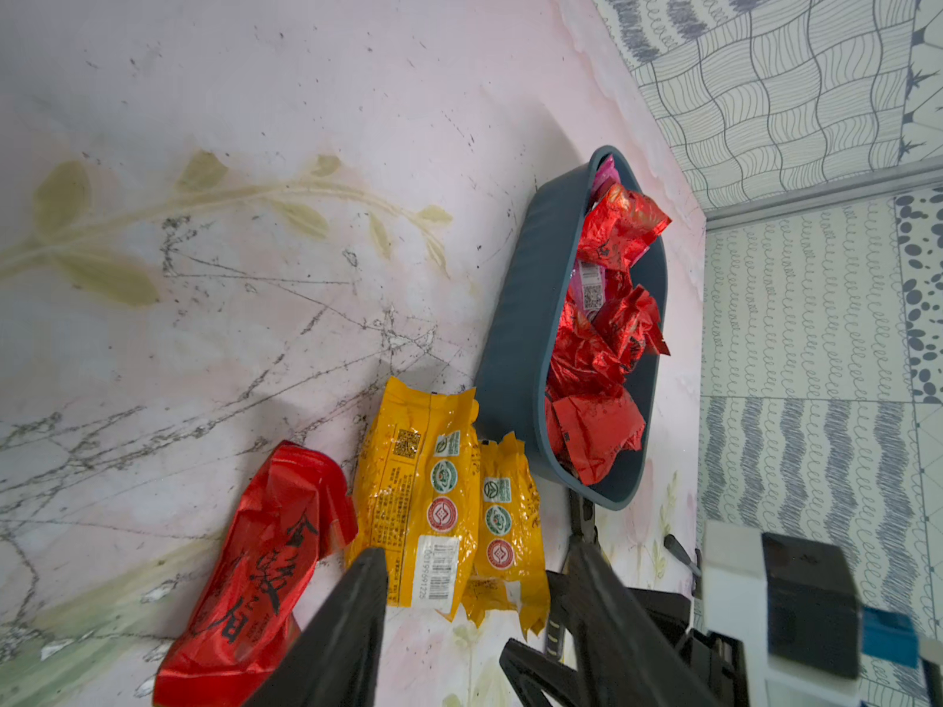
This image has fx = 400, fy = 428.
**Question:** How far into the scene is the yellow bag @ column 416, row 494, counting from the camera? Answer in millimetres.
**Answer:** 197 millimeters

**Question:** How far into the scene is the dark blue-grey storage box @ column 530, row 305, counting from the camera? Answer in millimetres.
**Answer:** 263 millimeters

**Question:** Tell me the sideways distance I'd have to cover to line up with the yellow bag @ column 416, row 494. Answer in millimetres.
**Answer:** Left: 31 millimeters

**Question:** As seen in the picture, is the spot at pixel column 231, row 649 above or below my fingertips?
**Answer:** Below

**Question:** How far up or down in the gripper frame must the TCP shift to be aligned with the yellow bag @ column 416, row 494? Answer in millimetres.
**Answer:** Down: 63 millimeters

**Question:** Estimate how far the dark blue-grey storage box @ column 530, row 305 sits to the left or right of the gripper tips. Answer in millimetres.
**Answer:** Right: 35 millimeters

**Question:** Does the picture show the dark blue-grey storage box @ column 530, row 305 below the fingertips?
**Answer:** No

